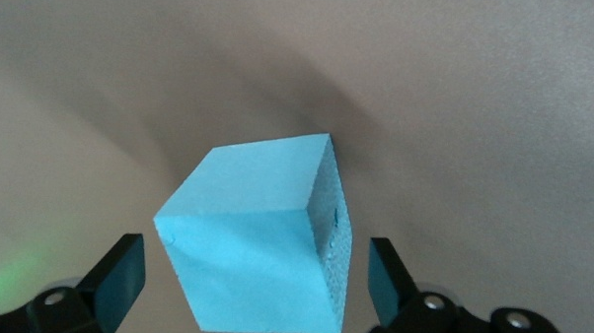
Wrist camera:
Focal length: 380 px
### In the gripper's frame of reference, is the light-blue block at <255, 226> up or down from the jaws' axis, and how much?
1: up 25 millimeters
2: down 25 millimeters
1: up 25 millimeters

